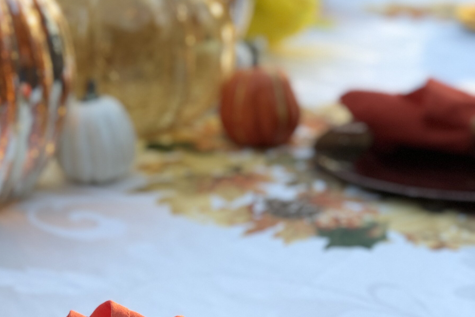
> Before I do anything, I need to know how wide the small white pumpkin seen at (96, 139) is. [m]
It measures about 0.06 metres.
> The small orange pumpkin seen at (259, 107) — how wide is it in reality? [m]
My estimate is 0.07 metres.
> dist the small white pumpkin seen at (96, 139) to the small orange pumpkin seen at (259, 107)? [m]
Roughly 0.17 metres in a straight line.
